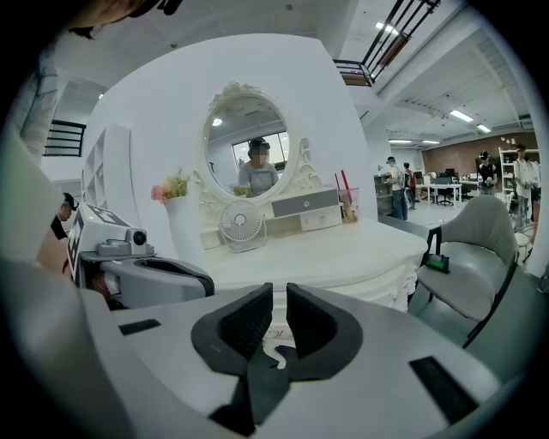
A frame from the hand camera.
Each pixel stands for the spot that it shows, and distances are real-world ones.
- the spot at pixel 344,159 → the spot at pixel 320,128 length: 7.8 inches
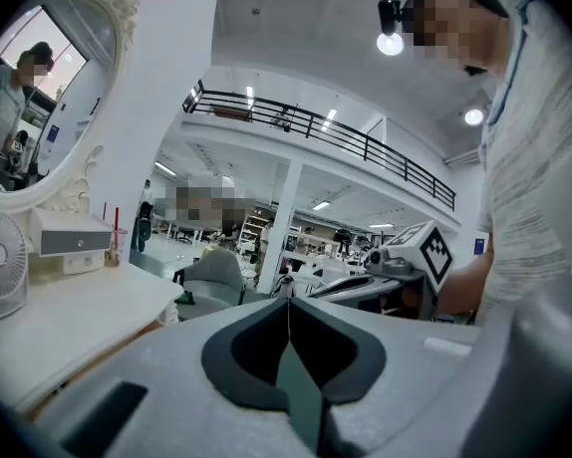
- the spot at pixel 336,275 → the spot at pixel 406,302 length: 94.9 inches
